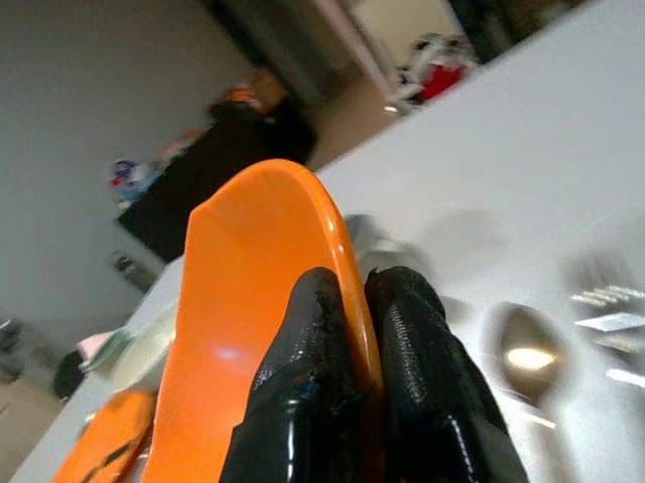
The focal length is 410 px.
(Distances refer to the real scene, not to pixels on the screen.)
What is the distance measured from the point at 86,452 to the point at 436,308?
64.7 cm

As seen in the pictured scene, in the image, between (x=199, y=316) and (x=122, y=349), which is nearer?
(x=199, y=316)

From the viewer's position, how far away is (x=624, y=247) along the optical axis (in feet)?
0.801

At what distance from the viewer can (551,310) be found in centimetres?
24.4

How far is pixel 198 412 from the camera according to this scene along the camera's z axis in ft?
0.607

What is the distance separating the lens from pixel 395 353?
0.066 metres

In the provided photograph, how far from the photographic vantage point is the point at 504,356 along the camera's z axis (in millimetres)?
242

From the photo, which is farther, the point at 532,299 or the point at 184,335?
the point at 532,299

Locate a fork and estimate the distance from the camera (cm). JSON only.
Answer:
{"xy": [605, 296], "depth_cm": 22.9}

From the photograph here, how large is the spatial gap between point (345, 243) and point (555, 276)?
0.228 meters

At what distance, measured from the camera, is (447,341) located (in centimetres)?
6.6

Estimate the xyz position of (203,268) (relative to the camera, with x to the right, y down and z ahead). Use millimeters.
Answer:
(-54, 13, 182)

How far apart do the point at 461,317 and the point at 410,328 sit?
9.41 inches

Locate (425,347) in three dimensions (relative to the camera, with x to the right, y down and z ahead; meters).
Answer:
(0.016, 0.017, 0.064)

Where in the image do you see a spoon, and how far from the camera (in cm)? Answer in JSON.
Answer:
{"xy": [524, 352], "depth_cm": 23.6}

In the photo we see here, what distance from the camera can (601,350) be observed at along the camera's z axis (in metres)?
0.212

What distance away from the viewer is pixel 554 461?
0.192m

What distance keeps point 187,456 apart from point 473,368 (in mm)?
161

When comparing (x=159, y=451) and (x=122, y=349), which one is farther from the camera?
(x=122, y=349)
